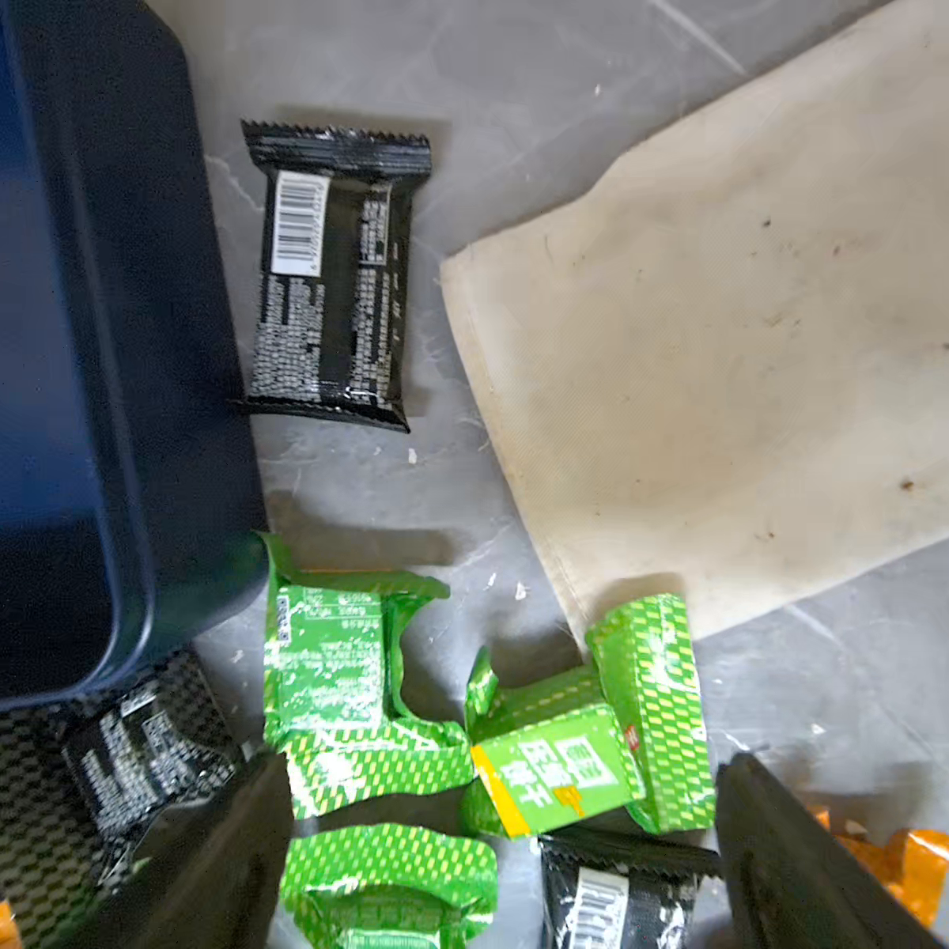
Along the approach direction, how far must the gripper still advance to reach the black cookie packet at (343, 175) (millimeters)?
116
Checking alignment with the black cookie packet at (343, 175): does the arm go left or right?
left
